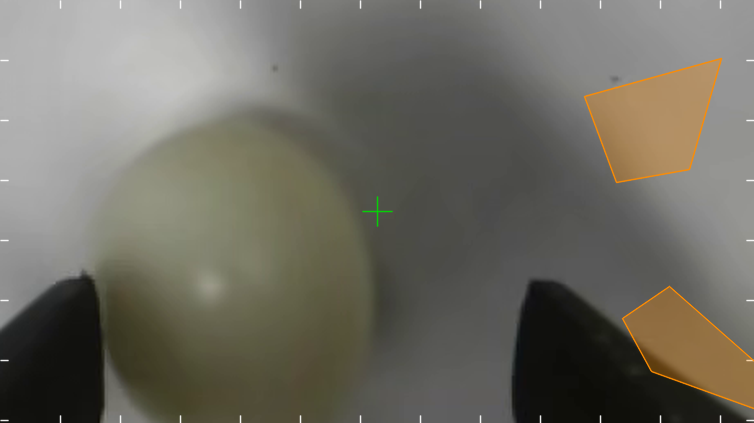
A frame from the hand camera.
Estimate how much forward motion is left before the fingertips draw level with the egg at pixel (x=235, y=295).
6 mm
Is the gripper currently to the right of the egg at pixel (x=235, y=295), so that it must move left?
yes
